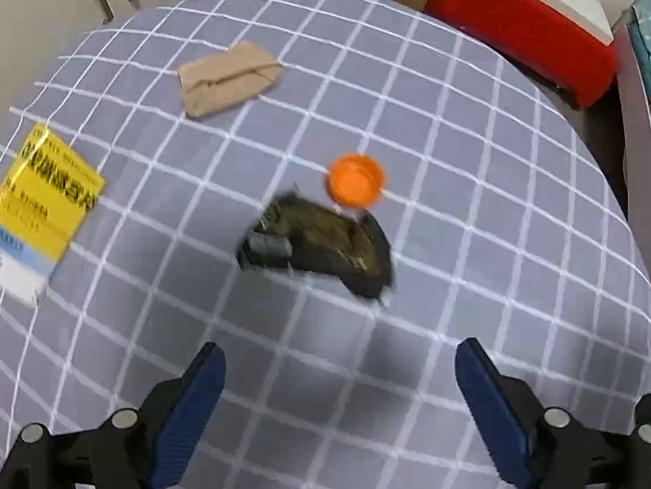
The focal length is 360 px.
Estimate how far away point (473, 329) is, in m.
0.186
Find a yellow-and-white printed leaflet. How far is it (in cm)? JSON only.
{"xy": [39, 213], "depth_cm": 14.4}
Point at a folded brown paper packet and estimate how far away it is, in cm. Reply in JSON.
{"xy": [229, 80], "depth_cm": 19.1}
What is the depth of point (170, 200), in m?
0.185
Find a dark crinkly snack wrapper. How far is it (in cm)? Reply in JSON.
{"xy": [325, 242], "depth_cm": 17.7}
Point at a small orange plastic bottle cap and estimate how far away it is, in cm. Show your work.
Location: (355, 180)
Edge pixels: (324, 182), (385, 182)
Apparent size = 385 − 324 = 61 px
Physical size ≈ 3.3 cm
Distance = focal length × physical size / apparent size = 360 × 3.3 / 61 = 19.5 cm
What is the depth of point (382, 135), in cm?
20.9
